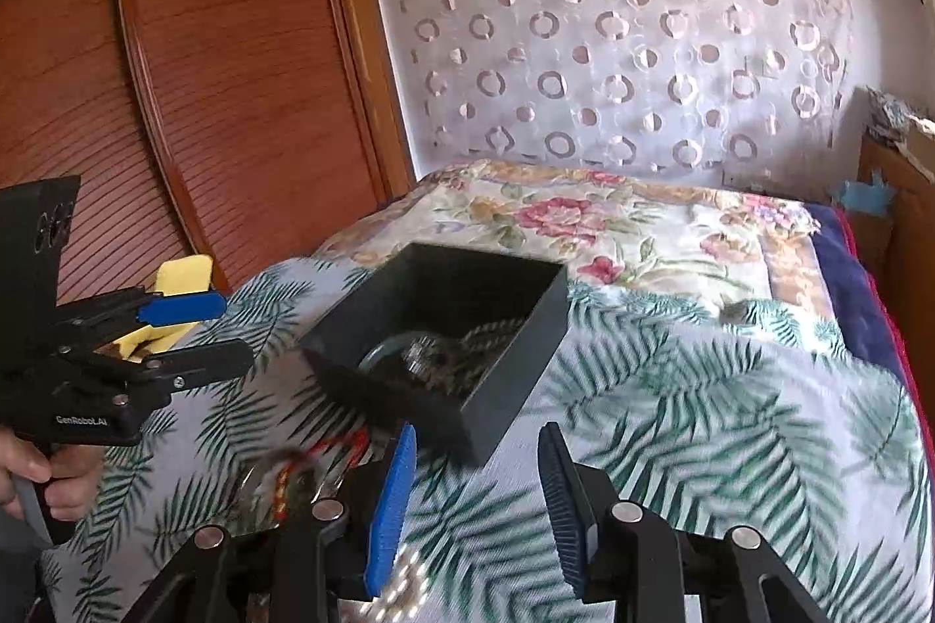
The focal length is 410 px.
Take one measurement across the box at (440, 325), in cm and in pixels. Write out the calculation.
Real span ≈ 13.8 cm
Edges: (379, 427), (486, 251)
Span in pixels = √((486 - 379)² + (427 - 251)²) = 206 px
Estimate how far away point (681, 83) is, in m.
1.418
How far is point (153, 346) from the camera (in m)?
0.541
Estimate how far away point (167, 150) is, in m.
0.643
